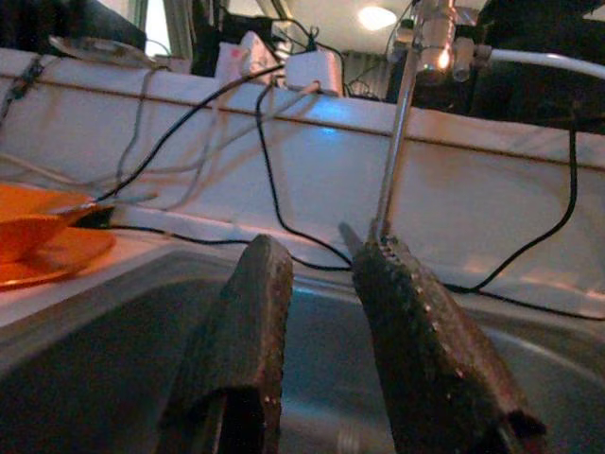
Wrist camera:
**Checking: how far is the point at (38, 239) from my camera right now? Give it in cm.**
about 36.6 cm

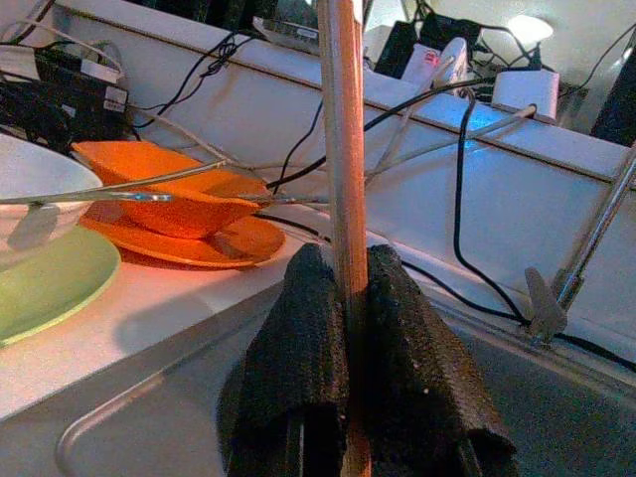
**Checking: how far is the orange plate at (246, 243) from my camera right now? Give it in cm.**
about 41.1 cm

